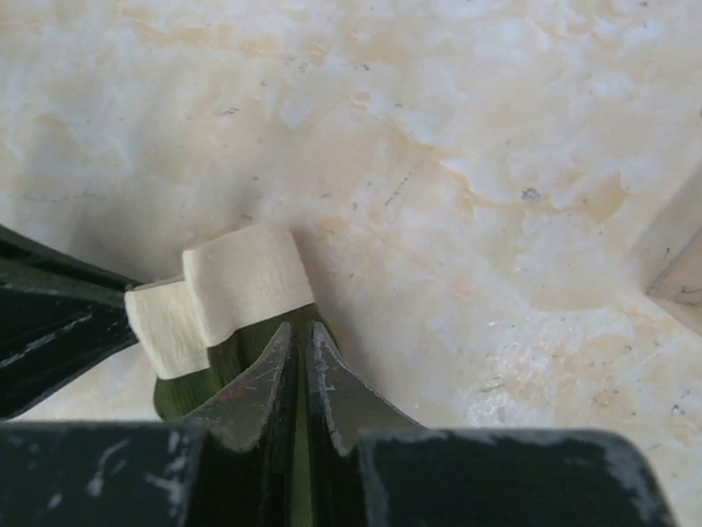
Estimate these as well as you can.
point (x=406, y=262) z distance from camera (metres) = 0.210
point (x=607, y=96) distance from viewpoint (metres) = 0.196
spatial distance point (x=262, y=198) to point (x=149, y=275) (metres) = 0.069
